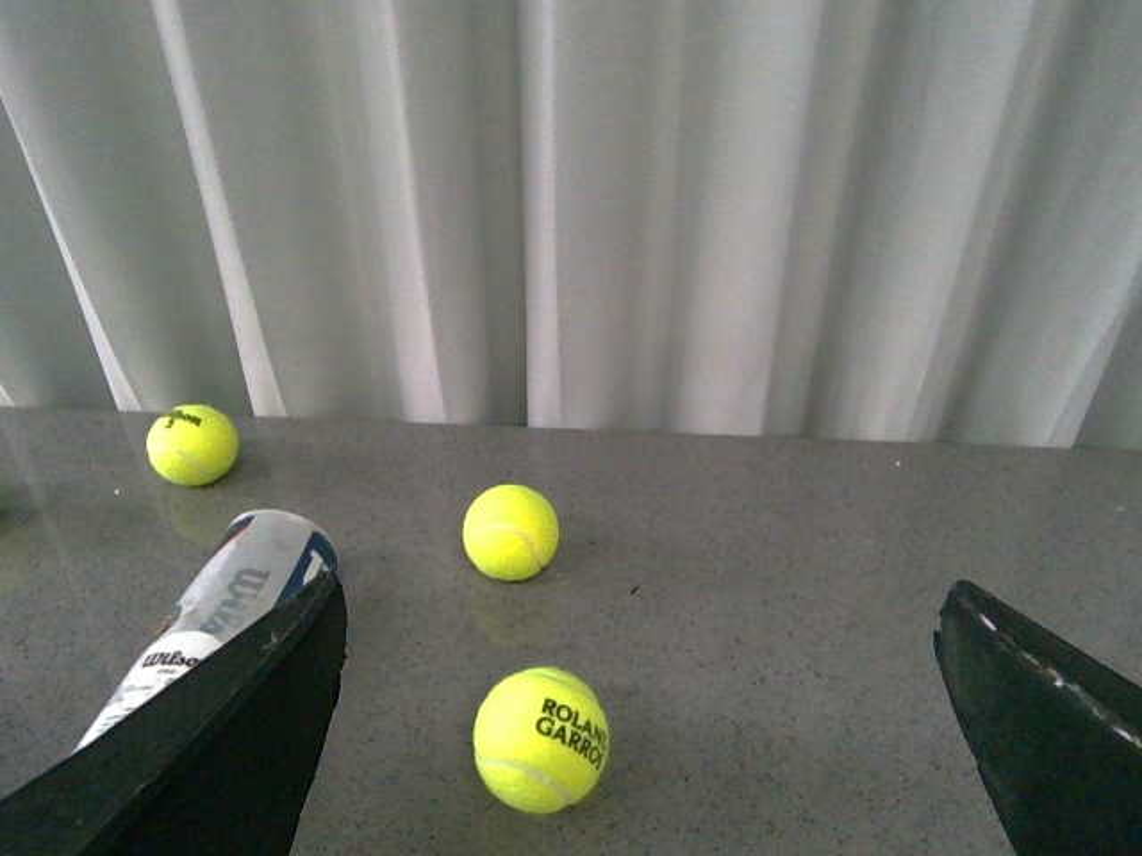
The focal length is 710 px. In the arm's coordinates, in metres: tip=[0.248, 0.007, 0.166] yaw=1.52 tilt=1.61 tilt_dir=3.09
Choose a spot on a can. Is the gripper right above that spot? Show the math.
Can: pixel (211, 609)
Where the gripper would land: below the picture
Offset right in the picture ≈ -0.211 m
Offset up in the picture ≈ 0.219 m
Picture right, in the arm's axes = (cos(yaw), sin(yaw)) = (cos(1.52), sin(1.52)) = (0.051, 0.999)
Picture up, in the arm's axes = (-sin(yaw), cos(yaw)) = (-0.999, 0.051)
Move = offset right × picture right + offset up × picture up = -0.211 × (0.051, 0.999) + 0.219 × (-0.999, 0.051) = (-0.230, -0.200) m
New position = tip + move = (0.248, 0.007) + (-0.230, -0.200) = (0.018, -0.193) m
Distance to move = √((-0.230)² + (-0.200)²) = 0.305 m
Lined up (within 0.02 m)? 0.305 ≥ 0.02, so no
